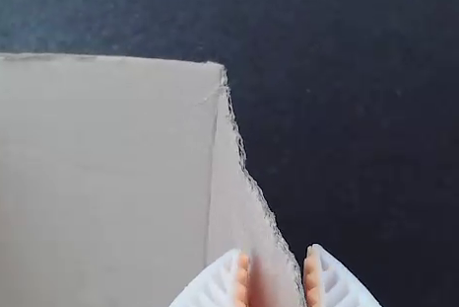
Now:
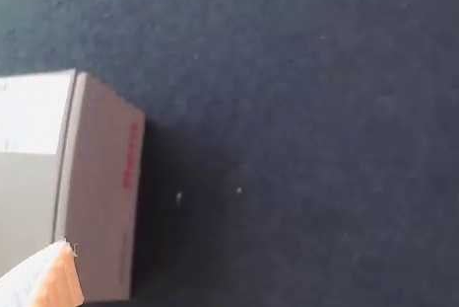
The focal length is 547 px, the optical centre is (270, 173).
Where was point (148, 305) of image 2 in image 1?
out of view
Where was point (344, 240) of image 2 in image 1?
out of view
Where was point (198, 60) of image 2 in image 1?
hidden
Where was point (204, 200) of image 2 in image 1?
out of view
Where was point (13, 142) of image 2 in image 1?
out of view
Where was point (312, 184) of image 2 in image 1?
out of view
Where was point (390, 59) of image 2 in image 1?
out of view
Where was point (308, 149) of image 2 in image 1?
out of view
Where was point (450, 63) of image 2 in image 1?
out of view
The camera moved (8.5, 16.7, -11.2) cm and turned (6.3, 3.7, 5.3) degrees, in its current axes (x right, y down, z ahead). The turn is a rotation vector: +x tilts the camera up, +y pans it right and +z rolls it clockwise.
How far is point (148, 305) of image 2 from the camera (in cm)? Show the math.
In image 1: out of view, so can't triangulate
Depth by eye ≈ 33.9 cm
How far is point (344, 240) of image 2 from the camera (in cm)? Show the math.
In image 1: out of view, so can't triangulate
Depth by eye ≈ 32.4 cm
